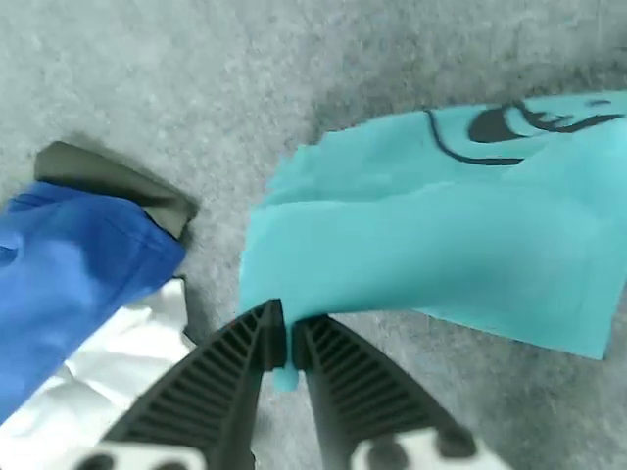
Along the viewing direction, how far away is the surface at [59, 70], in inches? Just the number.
12.7
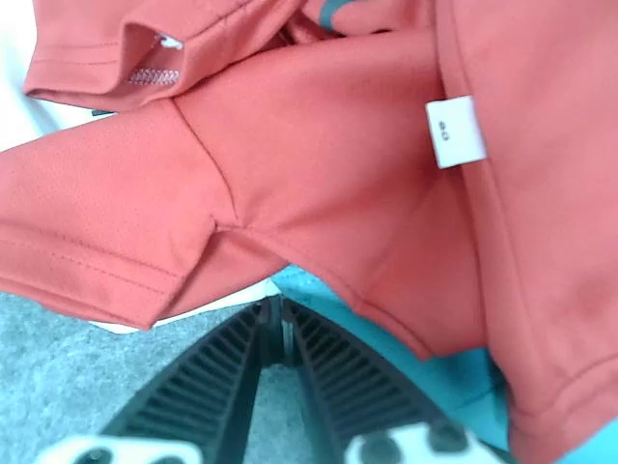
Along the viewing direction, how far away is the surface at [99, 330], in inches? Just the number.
6.0
